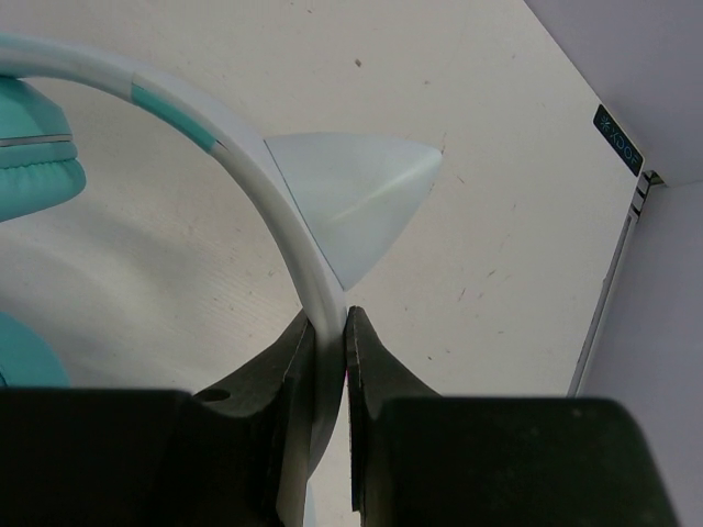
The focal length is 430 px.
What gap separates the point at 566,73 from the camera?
1.657 feet

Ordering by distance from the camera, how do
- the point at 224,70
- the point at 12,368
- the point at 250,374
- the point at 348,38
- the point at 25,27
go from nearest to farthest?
the point at 250,374
the point at 12,368
the point at 25,27
the point at 224,70
the point at 348,38

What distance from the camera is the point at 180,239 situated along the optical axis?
298mm

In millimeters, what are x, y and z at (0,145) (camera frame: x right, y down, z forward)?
(-88, -31, 106)

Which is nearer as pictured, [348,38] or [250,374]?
[250,374]

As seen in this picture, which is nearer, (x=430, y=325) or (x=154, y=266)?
(x=154, y=266)

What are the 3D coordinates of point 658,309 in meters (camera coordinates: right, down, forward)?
(0.375, 0.048, 0.519)

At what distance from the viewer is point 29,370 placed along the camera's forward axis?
166mm

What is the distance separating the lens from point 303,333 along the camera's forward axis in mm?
118

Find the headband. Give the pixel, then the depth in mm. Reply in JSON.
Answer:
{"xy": [247, 165], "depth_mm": 107}

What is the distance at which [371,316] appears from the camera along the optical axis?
36.6 centimetres

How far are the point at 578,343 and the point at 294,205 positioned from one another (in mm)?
480

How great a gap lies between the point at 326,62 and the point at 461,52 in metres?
0.16

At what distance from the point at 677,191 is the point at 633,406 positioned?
0.32m

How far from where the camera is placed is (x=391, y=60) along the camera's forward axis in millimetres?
388

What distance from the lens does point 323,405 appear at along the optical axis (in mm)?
124

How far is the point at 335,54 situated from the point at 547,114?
26.7cm

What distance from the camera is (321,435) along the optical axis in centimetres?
12.5
